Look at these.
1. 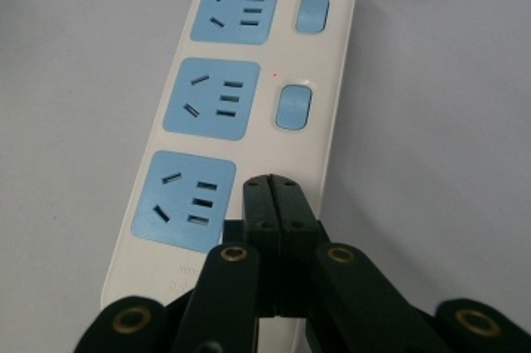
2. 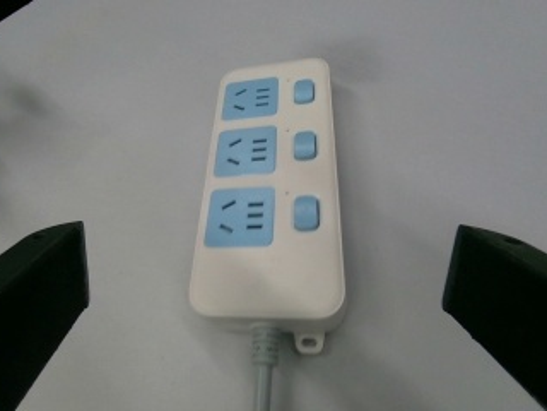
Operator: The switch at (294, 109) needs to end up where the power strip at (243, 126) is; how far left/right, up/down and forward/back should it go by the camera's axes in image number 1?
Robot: left by 0.018 m, down by 0.006 m, forward by 0.002 m
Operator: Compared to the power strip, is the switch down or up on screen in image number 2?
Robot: up
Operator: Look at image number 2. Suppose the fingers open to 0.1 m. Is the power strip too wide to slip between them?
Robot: no
